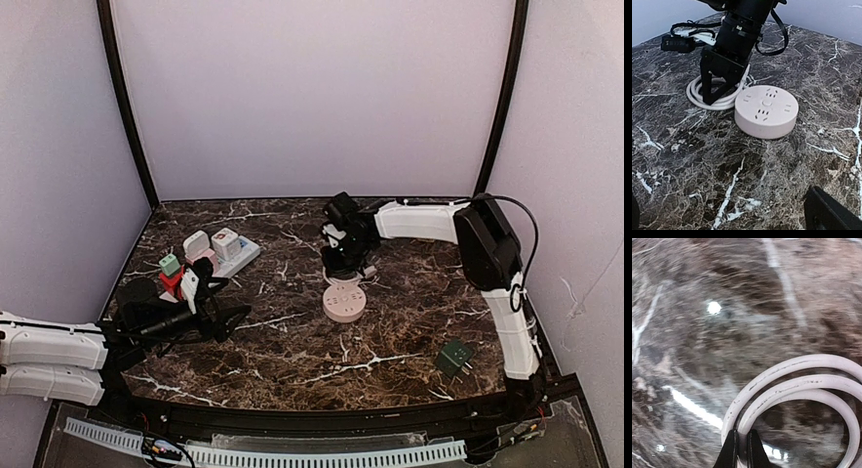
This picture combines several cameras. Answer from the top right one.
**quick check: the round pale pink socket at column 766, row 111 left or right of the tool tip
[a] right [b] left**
[a]

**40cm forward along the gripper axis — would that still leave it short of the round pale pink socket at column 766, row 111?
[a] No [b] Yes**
[a]

